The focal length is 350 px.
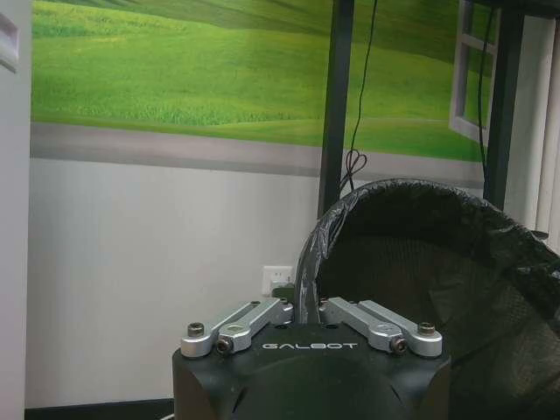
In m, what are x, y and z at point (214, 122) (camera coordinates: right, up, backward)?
(-0.177, 0.246, -0.914)

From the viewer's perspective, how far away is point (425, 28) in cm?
102.8

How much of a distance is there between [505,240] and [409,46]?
0.94 meters

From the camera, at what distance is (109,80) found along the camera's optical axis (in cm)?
84.9

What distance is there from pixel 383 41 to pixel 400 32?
0.202 ft

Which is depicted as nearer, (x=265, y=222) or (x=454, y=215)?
(x=454, y=215)

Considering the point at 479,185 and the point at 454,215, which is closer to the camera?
the point at 454,215

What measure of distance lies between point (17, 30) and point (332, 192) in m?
0.67

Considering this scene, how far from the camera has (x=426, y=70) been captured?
104.0cm

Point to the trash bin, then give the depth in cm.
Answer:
[420, 290], 29.1 cm

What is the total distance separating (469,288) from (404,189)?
4.19 inches

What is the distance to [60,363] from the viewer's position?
880 mm

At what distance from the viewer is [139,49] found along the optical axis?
85.8cm

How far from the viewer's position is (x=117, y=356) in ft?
2.98

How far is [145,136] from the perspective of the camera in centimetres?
87.8

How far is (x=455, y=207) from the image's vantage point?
269 millimetres

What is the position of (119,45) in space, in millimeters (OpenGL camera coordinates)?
(-402, 421, -847)

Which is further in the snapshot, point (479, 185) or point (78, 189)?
point (479, 185)
